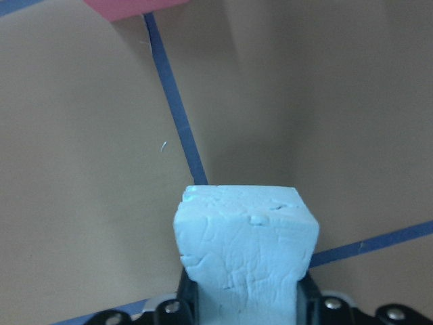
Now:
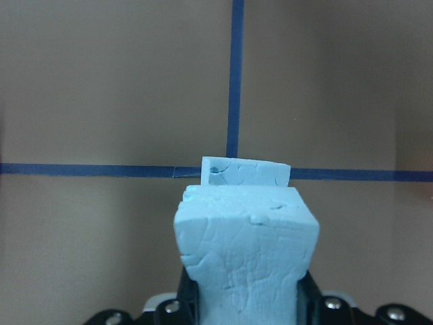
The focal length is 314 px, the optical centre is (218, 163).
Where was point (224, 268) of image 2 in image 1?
moved
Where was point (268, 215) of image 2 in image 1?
moved
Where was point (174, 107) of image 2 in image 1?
out of view
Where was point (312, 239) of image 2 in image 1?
moved
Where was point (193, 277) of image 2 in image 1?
moved
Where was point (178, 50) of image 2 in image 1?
out of view
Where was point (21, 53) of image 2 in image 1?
out of view
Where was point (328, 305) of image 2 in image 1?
on the gripper
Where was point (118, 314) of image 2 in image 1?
on the gripper
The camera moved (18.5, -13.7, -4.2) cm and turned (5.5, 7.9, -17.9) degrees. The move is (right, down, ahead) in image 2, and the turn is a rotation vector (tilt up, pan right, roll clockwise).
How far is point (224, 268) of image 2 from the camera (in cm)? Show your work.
In image 1: it moved, so can't triangulate
Depth ~ 14.0 cm
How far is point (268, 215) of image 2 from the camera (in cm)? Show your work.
In image 1: it moved, so can't triangulate
Depth ~ 13.8 cm
